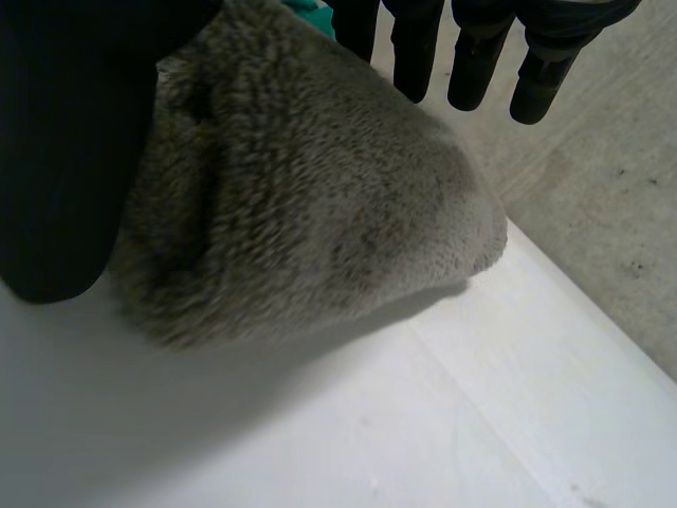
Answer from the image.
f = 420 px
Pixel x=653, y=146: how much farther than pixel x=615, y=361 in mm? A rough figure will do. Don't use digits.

One hundred sixty-eight millimetres

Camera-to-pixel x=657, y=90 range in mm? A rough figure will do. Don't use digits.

Five hundred fifty-seven millimetres

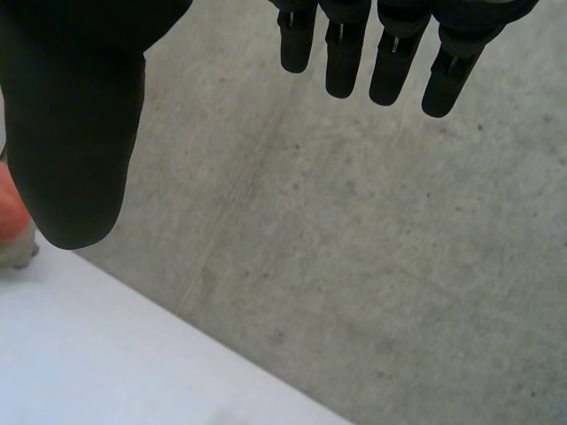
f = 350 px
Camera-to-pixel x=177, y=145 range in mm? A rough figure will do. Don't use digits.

Seven hundred fifty millimetres

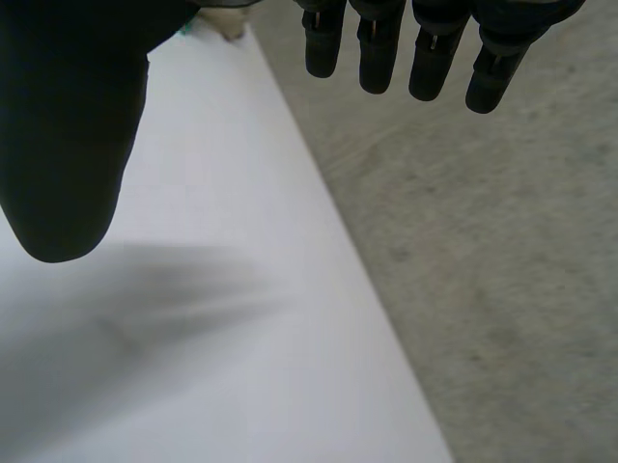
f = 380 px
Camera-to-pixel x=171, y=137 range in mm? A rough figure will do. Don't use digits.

Three hundred eighty-two millimetres

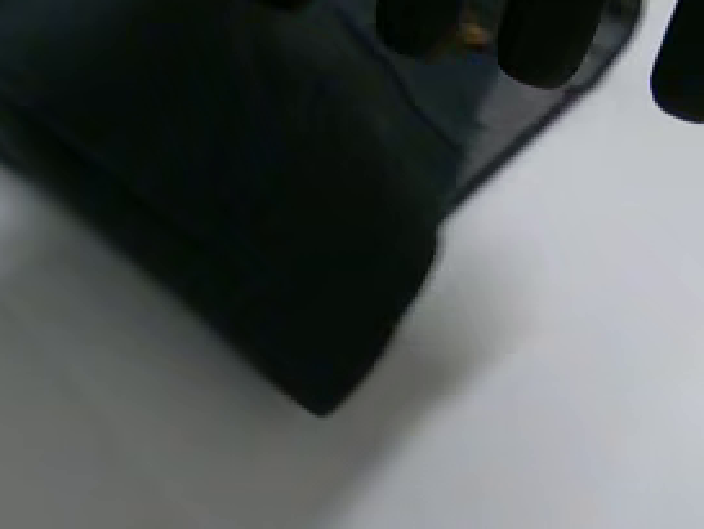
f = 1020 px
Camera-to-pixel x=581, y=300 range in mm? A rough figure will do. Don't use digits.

Two hundred seventy-two millimetres

